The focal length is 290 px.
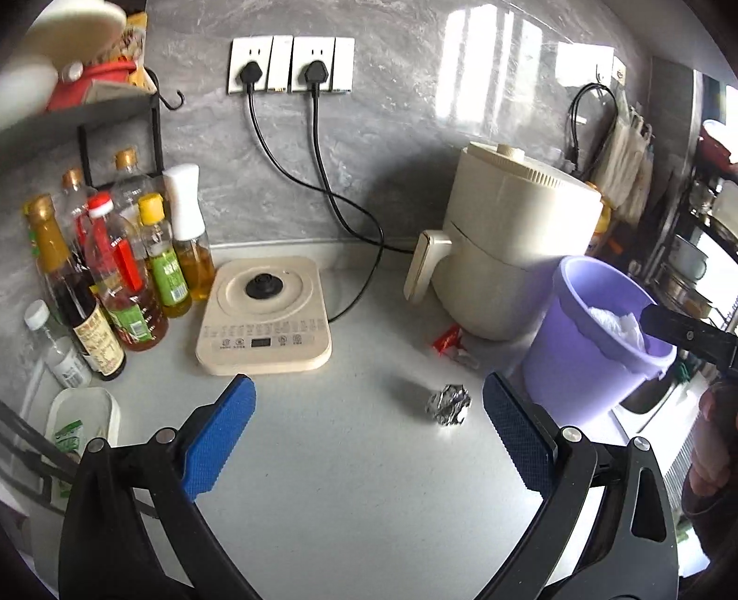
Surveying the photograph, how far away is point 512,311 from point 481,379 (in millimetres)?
102

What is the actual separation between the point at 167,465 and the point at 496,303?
1.259 ft

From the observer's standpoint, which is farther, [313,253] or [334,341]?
[313,253]

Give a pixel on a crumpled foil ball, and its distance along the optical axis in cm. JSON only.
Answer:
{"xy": [449, 404], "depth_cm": 28.1}

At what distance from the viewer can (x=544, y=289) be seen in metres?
0.338

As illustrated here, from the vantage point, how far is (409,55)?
1.021 ft

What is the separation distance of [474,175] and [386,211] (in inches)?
7.24

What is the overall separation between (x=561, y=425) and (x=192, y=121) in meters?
0.657

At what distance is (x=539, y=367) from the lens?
0.305 metres

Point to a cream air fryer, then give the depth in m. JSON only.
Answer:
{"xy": [517, 239], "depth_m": 0.302}

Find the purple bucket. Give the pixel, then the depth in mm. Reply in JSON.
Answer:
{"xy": [578, 366], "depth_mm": 238}

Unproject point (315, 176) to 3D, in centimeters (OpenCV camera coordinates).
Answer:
(-8.3, -19.1, 41.3)

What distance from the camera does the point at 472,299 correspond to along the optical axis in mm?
382

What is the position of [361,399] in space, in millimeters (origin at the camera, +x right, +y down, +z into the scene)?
(-8, 113, 313)

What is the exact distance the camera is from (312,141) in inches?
14.77

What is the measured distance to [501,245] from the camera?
318 millimetres

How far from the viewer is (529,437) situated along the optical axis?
71mm

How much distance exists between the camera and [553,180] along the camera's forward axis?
25.2 centimetres

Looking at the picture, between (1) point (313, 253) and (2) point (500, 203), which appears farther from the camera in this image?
(1) point (313, 253)

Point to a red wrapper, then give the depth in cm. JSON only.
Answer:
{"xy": [450, 341], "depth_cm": 37.3}

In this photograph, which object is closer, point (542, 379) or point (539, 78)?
point (542, 379)
